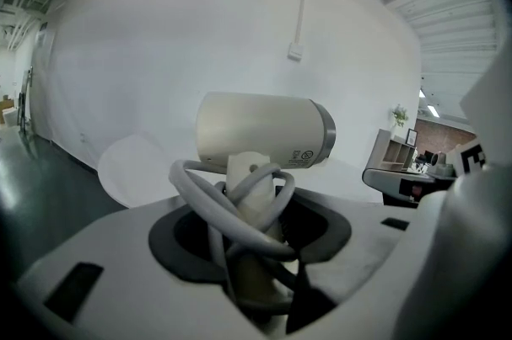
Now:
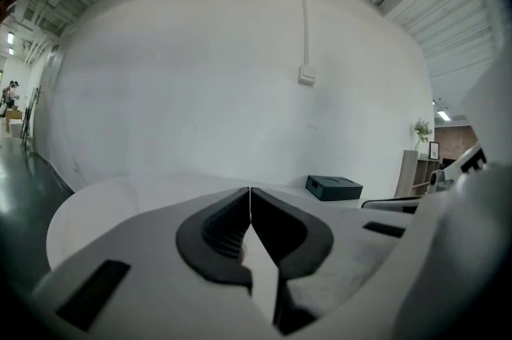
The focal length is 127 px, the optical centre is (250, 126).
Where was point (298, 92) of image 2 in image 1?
[286, 67]
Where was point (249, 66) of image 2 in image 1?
[246, 40]
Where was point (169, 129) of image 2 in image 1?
[177, 92]
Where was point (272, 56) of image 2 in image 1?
[267, 33]
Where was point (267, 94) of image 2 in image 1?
[260, 66]
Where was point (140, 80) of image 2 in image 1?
[146, 50]
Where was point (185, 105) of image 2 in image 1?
[190, 72]
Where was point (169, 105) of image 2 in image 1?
[175, 72]
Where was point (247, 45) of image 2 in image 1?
[246, 20]
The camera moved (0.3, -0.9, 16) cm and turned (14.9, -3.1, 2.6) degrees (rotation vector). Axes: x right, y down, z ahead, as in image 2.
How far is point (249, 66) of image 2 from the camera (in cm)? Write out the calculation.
In image 1: (246, 40)
Lens distortion: too large to triangulate
Estimated depth ≈ 62.4 cm
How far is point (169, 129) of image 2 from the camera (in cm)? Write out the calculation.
In image 1: (177, 92)
Lens distortion: too large to triangulate
Estimated depth ≈ 59.6 cm
